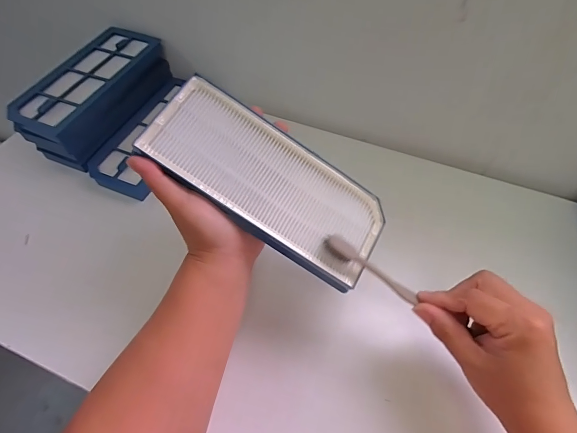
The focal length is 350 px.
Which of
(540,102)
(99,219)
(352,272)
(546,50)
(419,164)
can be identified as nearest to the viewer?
(352,272)

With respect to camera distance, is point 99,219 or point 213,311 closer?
point 213,311

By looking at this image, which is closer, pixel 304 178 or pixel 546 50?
pixel 304 178

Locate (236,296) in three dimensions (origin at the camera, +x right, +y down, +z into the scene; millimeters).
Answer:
(-41, 63, 280)

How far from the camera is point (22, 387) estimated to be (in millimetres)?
1257

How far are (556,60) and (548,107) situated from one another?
5.3 centimetres

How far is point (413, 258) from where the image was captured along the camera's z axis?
25.15 inches

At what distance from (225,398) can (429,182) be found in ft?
1.644

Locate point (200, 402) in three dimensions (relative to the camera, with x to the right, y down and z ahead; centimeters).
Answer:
(-6.7, 14.0, 26.5)

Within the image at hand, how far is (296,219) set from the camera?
0.288m

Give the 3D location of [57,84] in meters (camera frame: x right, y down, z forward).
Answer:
(-0.292, -0.167, 0.443)

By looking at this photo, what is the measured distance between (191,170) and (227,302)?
0.352 ft

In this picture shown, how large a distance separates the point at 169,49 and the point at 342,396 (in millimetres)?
1018

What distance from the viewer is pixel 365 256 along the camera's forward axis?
28.9 centimetres

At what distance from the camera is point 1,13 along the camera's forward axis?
2.300 ft

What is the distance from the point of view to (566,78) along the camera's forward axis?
347 millimetres

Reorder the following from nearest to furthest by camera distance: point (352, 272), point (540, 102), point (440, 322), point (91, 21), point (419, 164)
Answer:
point (440, 322) → point (352, 272) → point (540, 102) → point (419, 164) → point (91, 21)

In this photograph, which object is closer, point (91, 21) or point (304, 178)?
point (304, 178)

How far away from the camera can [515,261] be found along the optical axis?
0.565 m

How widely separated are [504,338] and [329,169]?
17.7 cm

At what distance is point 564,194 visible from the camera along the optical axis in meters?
0.433

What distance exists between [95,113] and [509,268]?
651 mm

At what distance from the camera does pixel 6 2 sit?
69.2 cm
